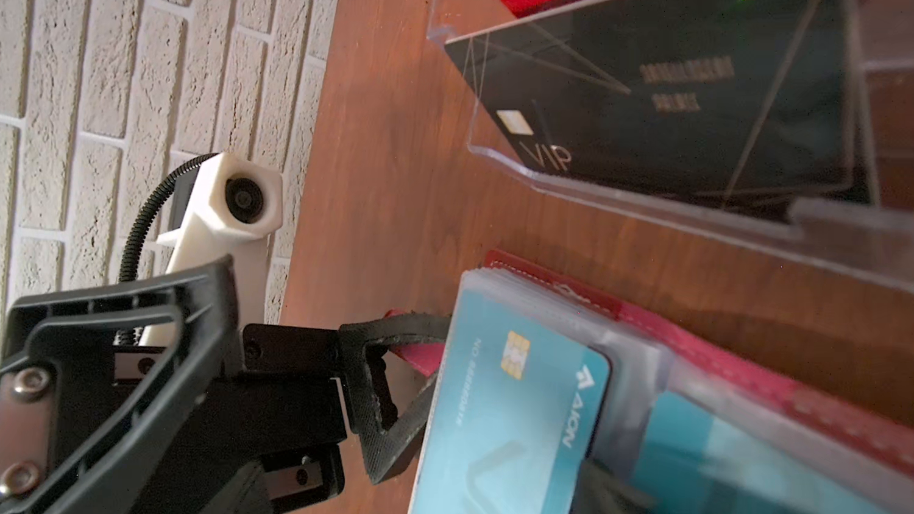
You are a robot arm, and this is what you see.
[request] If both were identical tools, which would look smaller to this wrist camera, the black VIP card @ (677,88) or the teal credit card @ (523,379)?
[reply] The teal credit card
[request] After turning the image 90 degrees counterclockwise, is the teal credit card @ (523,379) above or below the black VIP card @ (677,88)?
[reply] Below
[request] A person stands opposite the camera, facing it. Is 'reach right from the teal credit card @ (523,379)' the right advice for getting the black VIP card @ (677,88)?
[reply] No
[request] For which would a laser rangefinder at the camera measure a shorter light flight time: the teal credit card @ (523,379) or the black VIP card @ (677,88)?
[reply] The black VIP card
